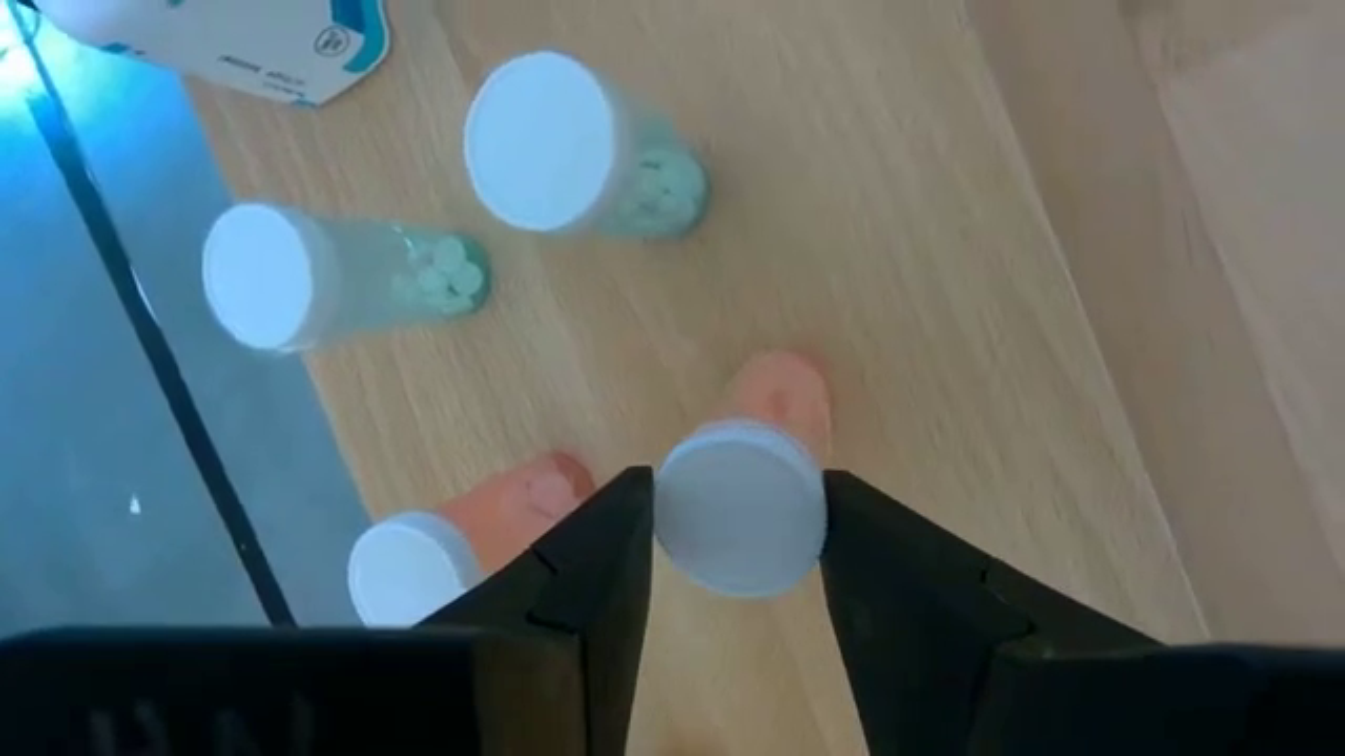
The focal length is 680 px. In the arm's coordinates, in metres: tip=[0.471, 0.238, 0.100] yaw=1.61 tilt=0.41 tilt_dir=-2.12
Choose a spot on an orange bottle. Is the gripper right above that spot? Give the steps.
Orange bottle: at (740, 494)
Going straight down, the gripper lands at: (741, 503)
Error right in the picture ≈ 0.001 m
Error up in the picture ≈ 0.004 m
Picture right, in the arm's axes = (cos(yaw), sin(yaw)) = (cos(1.61), sin(1.61)) = (-0.039, 0.999)
Picture up, in the arm's axes = (-sin(yaw), cos(yaw)) = (-0.999, -0.039)
Move = error right * picture right + error up * picture up = 0.001 * (-0.039, 0.999) + 0.004 * (-0.999, -0.039) = (-0.004, 0.001) m
Goal = tip + move = (0.471, 0.238) + (-0.004, 0.001) = (0.467, 0.239) m
Distance to move = sqrt((-0.004)^2 + 0.001^2) = 0.004 m
Lined up (within 0.02 m)? 0.004 < 0.02, so yes
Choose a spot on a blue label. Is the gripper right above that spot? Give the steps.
Blue label: at (255, 38)
Going straight down, the gripper lands at: (741, 503)
Error right in the picture ≈ -0.114 m
Error up in the picture ≈ 0.091 m
Picture right, in the arm's axes = (cos(yaw), sin(yaw)) = (cos(1.61), sin(1.61)) = (-0.039, 0.999)
Picture up, in the arm's axes = (-sin(yaw), cos(yaw)) = (-0.999, -0.039)
Move = error right * picture right + error up * picture up = -0.114 * (-0.039, 0.999) + 0.091 * (-0.999, -0.039) = (-0.086, -0.117) m
Goal = tip + move = (0.471, 0.238) + (-0.086, -0.117) = (0.385, 0.121) m
Distance to move = sqrt((-0.086)^2 + (-0.117)^2) = 0.145 m
Lined up (within 0.02 m)? 0.145 >= 0.02, so no
